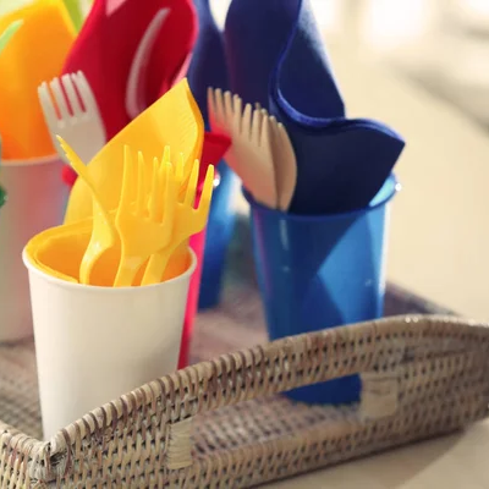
1. Depth estimate for the red plastic cup @ (192, 297), please. (Unit: centimetres)
about 82.2 centimeters
2. Quick check: how far is the red plastic cup @ (192, 297) from the blue plastic cup @ (322, 276) (centimetres)?
about 6.7 centimeters
3. From where this photo was taken, how far away is the blue plastic cup @ (322, 276) (centimetres)?
about 80.3 centimeters
4. Tell me how far it is between the spot at pixel (265, 202) and the spot at pixel (149, 406). (Unit: centimetres)
about 14.2 centimeters
